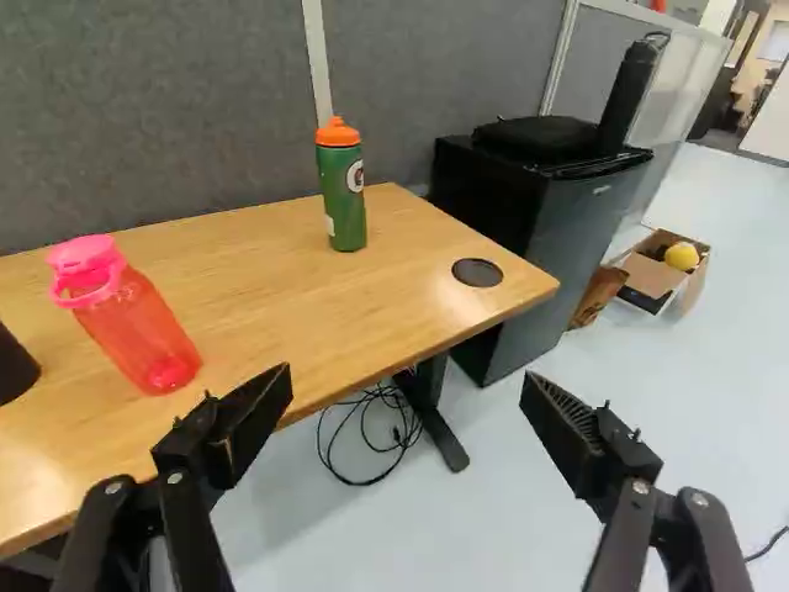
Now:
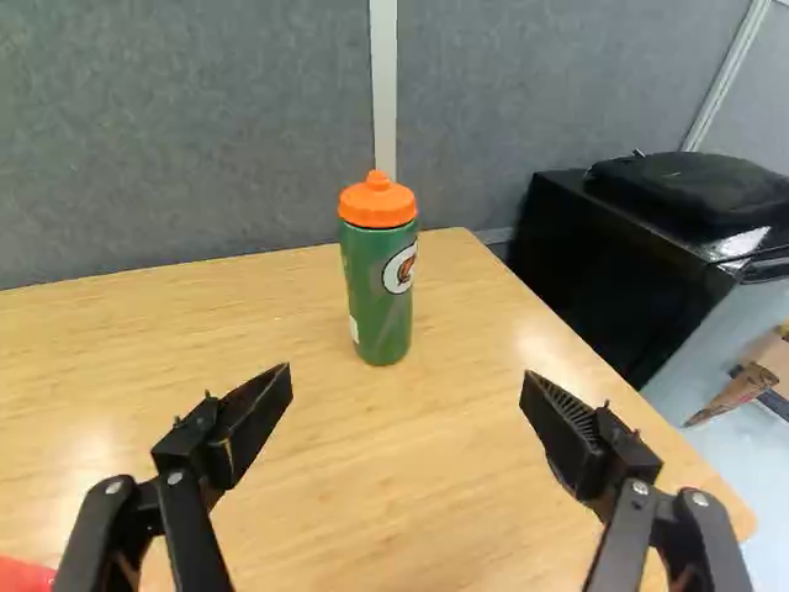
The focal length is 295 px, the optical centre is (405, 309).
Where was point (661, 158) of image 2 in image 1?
[516, 120]
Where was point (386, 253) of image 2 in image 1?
[347, 162]
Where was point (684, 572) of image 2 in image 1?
on the gripper
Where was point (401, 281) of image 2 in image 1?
[357, 184]
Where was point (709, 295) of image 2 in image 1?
[539, 192]
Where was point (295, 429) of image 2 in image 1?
[305, 281]
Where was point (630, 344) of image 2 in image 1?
[510, 240]
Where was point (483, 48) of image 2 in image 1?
[385, 47]
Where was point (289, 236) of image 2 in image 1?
[259, 194]
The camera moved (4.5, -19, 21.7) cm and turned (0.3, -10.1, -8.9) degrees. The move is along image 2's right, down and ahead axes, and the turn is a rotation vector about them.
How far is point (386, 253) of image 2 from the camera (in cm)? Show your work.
Match in image 1: (347, 162)
Lens distortion: small
Without the rotation = (347, 162) rotated by (-0.3, 10.1, 8.9) degrees = (422, 163)
Disparity in y = 163 - 253 = -90 px
Pixels from centre = 163 - 309 = -146 px
Depth = (focal length × move down - pixels from centre × move ahead) / disparity = (295 × (-19) - (-146) × 21.7) / (-90) = (-5605 - (-3168.2)) / (-90) = -2436.8 / (-90) = 27.1 cm
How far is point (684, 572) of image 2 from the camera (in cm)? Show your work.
Match in image 1: it moves with the camera, so can't triangulate
Estimated depth ≈ 9.0 cm
